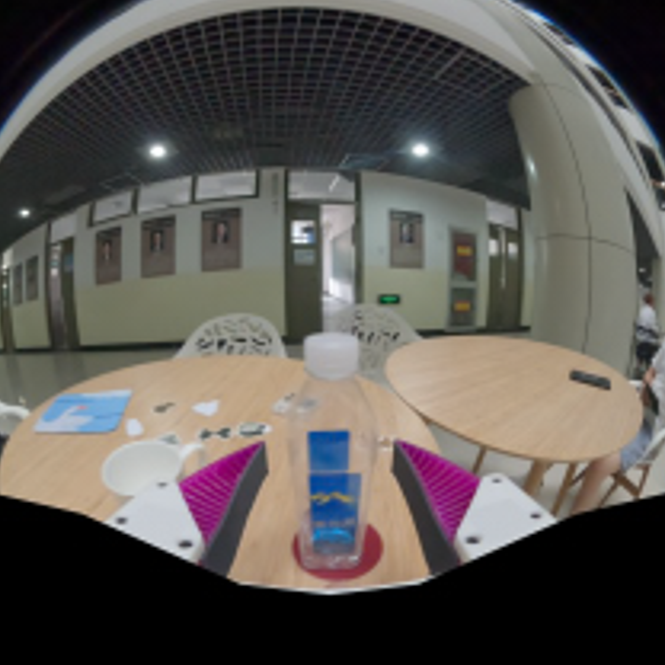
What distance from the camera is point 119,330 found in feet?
11.846

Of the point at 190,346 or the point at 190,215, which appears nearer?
the point at 190,346

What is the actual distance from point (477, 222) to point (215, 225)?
4.447 meters

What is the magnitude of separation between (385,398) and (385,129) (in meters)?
2.942

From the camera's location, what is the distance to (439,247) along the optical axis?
4326mm

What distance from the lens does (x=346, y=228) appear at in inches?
164.64

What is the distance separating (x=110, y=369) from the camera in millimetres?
2793

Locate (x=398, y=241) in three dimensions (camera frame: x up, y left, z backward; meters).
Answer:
(1.446, -1.036, -4.189)

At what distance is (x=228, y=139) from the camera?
236.2 centimetres

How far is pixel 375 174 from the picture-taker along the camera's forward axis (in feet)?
12.652

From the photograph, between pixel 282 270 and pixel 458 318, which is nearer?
pixel 282 270

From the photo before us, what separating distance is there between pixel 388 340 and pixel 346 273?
2706 millimetres

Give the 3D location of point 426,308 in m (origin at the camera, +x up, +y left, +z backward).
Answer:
(0.414, -1.596, -4.549)

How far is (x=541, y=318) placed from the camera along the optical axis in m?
1.611

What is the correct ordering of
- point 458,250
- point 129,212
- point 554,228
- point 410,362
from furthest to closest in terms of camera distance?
point 458,250 > point 129,212 > point 554,228 > point 410,362

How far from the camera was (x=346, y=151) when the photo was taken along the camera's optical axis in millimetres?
3034

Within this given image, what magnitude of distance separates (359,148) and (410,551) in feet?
12.118

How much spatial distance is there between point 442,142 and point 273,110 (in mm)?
1908

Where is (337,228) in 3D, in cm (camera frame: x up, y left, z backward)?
(162.1, -7.7, -415.8)

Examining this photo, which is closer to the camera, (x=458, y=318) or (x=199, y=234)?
(x=199, y=234)

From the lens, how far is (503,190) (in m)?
3.717

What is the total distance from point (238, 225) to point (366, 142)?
213.6 centimetres

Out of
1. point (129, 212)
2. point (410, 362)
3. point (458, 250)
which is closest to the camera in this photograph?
point (410, 362)
